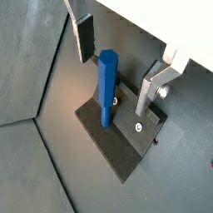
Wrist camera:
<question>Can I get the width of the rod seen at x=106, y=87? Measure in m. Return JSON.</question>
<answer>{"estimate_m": 0.021}</answer>
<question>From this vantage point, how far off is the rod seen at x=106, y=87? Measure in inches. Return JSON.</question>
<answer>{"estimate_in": 6.1}</answer>
